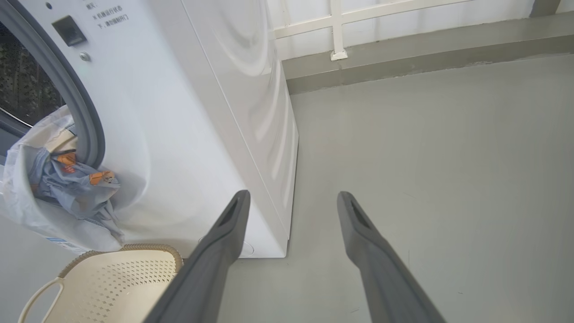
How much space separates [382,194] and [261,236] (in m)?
0.26

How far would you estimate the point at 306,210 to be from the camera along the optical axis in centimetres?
46.3

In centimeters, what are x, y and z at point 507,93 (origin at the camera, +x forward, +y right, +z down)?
(53.5, 55.6, -16.8)

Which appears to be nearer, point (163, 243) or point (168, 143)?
point (168, 143)

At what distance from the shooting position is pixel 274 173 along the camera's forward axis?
1.190 ft

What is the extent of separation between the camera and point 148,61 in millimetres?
156

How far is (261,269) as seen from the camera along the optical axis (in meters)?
0.41

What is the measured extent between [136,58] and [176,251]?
0.31 m

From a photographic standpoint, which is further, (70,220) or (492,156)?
(492,156)

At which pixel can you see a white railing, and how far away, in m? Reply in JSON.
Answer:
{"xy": [337, 27], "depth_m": 0.717}

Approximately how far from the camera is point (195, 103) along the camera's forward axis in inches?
7.05

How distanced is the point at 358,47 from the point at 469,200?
64.5 centimetres

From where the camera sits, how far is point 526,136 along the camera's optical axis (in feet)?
1.44

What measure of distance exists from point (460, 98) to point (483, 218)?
0.35m

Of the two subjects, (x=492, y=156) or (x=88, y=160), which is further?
(x=492, y=156)

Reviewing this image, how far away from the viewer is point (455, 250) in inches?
13.35

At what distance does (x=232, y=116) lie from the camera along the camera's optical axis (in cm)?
23.3

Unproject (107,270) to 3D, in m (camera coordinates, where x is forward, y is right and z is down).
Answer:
(0.411, -0.348, 0.214)
